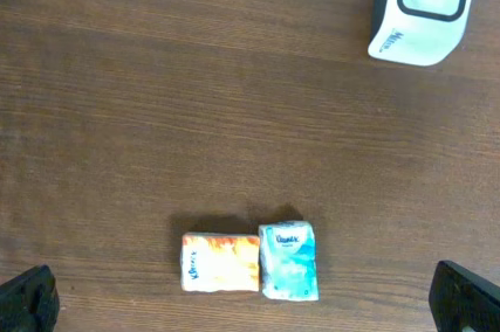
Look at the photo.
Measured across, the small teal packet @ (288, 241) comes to 2.0 in.
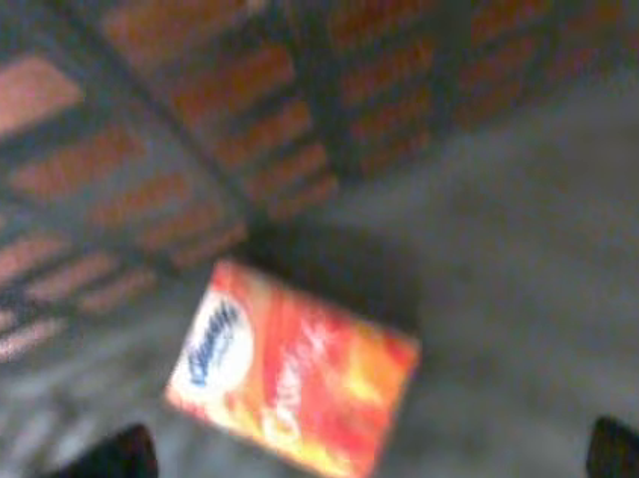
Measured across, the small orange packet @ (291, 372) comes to 2.0 in.
